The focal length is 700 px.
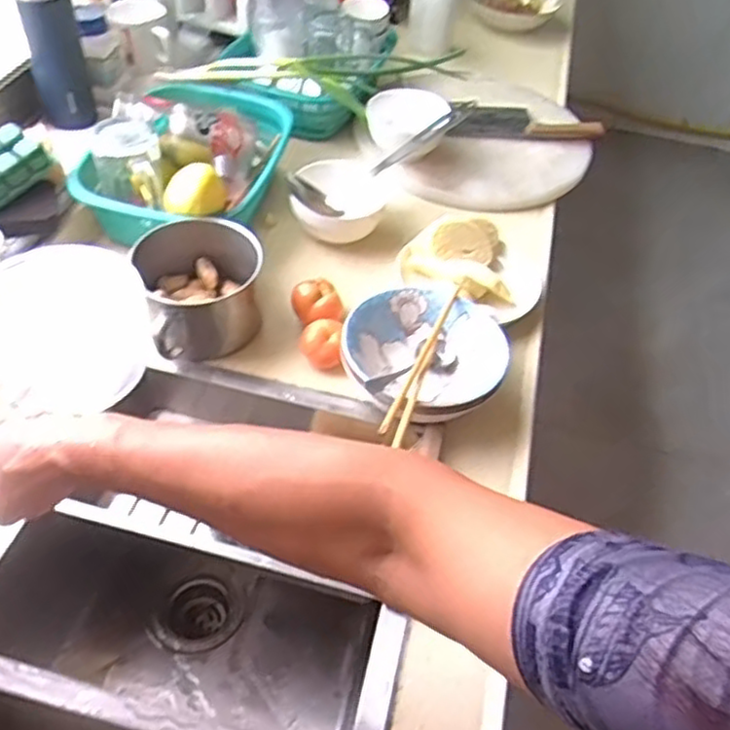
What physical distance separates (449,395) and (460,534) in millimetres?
491

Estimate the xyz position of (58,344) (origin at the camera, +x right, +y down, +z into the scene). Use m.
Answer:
(-0.327, -0.022, 0.749)

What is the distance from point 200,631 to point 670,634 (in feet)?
2.442

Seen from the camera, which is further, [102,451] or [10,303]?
[10,303]

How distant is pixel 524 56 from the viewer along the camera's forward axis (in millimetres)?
1542

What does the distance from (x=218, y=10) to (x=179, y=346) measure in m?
0.737

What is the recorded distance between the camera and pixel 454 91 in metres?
1.372

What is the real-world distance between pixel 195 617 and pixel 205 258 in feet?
1.437

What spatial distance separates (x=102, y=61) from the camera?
0.993m

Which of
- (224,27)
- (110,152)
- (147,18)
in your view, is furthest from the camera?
(224,27)

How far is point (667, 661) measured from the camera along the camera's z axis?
0.666ft

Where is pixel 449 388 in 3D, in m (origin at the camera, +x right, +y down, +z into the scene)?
(0.094, 0.027, 0.783)

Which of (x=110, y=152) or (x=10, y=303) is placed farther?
(x=110, y=152)

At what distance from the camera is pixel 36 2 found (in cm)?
87.0

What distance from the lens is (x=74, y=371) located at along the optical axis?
75.5 centimetres

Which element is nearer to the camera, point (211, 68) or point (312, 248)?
point (312, 248)

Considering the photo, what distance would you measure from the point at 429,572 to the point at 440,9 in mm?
1307

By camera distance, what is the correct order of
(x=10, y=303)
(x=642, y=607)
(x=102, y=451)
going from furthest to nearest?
1. (x=10, y=303)
2. (x=102, y=451)
3. (x=642, y=607)

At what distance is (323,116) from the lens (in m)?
1.101

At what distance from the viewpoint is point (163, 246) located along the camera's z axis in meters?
0.828

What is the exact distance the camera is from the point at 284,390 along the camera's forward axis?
2.536ft

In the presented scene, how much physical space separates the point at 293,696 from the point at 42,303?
499mm

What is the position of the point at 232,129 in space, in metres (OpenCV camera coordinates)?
(-0.174, -0.307, 0.918)
